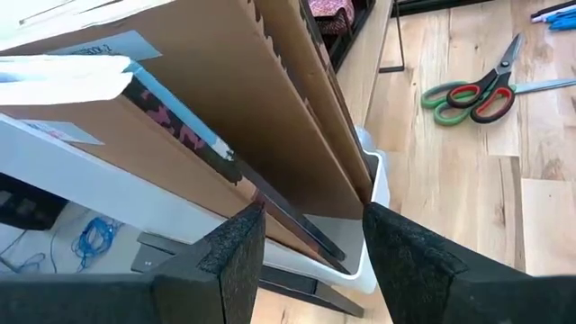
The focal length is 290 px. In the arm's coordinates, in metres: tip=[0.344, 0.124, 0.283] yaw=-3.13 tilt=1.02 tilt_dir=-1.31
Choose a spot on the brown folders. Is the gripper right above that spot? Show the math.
Brown folders: at (271, 118)
Where the gripper would land: (397, 319)
Error right in the image ≈ -0.013 m
Error up in the image ≈ 0.042 m
Image right, in the arm's axes = (cos(yaw), sin(yaw)) = (cos(-3.13), sin(-3.13)) = (-1.000, -0.012)
Image up, in the arm's axes = (-sin(yaw), cos(yaw)) = (0.012, -1.000)
Move = error right · image right + error up · image up = -0.013 · (-1.000, -0.012) + 0.042 · (0.012, -1.000) = (0.014, -0.042) m
Goal = tip + move = (0.344, 0.124) + (0.014, -0.042) = (0.358, 0.082) m
Length of the move = √(0.014² + (-0.042)²) = 0.044 m
Lined up (within 0.02 m)? 0.044 ≥ 0.02, so no
